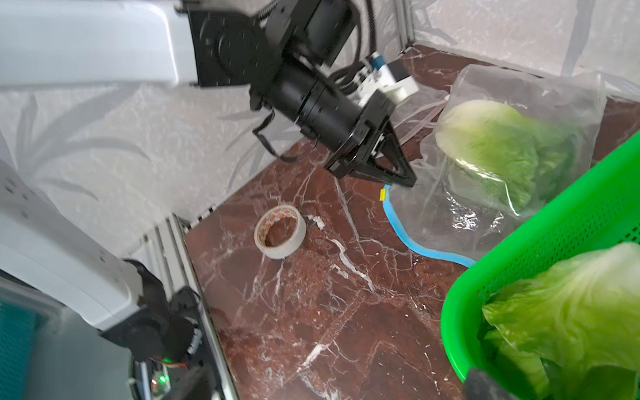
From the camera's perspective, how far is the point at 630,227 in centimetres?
33.7

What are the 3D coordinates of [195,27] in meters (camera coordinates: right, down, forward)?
(-0.097, -0.126, 0.244)

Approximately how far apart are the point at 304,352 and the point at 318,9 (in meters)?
0.386

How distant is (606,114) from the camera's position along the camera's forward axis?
44.2 cm

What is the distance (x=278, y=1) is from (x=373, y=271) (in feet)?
1.100

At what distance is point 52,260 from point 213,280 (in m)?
0.275

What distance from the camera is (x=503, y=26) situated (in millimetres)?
579

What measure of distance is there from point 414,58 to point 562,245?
0.545 meters

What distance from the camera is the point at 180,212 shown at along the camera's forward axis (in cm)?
72.6

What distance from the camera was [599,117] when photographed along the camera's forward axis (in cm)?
44.2

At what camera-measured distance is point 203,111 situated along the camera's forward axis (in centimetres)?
64.8

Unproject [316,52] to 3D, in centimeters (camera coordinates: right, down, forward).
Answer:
(-0.3, -13.8, 30.6)

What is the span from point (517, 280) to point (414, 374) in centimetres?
15.5

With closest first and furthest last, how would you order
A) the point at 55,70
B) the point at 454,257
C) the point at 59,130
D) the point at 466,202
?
the point at 55,70, the point at 454,257, the point at 466,202, the point at 59,130

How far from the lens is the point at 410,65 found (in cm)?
70.8

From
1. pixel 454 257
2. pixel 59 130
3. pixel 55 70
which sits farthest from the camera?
pixel 59 130

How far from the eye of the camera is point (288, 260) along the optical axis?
0.510m

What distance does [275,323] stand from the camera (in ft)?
1.477

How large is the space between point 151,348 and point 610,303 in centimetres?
50.7

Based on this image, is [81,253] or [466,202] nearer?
[81,253]

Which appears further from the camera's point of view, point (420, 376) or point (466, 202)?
point (466, 202)

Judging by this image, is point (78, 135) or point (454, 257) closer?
point (454, 257)

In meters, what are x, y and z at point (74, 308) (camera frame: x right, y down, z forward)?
(-0.265, 0.110, 0.328)
